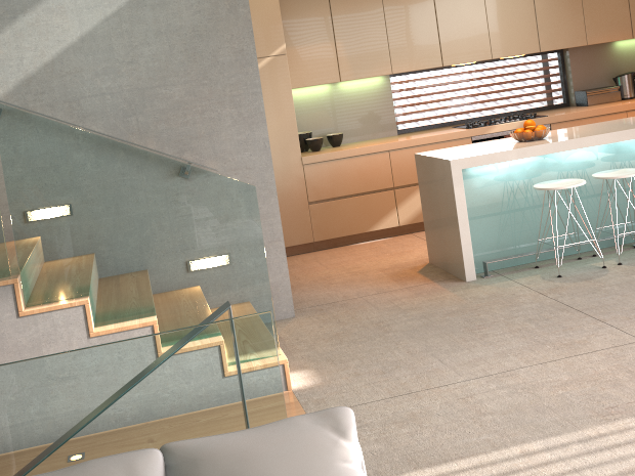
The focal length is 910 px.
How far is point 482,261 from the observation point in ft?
22.2

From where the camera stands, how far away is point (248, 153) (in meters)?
6.19

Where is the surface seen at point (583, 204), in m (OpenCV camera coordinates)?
(2.04, -0.26, 6.98)

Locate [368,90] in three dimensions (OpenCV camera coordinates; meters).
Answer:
(0.51, -1.48, 9.03)

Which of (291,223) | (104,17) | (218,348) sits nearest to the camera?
(218,348)

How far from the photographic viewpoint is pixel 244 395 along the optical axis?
283 centimetres

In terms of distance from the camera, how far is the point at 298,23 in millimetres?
8382

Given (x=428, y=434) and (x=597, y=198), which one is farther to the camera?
(x=597, y=198)

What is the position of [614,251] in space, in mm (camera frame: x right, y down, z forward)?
(2249, 96, 6933)

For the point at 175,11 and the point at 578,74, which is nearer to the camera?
the point at 175,11

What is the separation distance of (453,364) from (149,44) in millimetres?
2853

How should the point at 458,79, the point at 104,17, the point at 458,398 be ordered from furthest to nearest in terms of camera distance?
the point at 458,79
the point at 104,17
the point at 458,398

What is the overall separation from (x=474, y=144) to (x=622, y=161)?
44.8 inches

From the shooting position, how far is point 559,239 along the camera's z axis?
6.98 m

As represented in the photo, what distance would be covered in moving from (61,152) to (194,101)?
5.13ft

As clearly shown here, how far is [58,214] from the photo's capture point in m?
4.69

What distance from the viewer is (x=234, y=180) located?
4861 millimetres

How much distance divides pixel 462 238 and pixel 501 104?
3351 mm

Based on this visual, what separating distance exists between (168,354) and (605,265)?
4561 mm

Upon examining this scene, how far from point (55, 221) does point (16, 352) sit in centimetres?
68

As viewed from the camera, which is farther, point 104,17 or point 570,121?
point 570,121

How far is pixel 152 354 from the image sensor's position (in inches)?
108

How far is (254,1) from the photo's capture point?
26.4ft
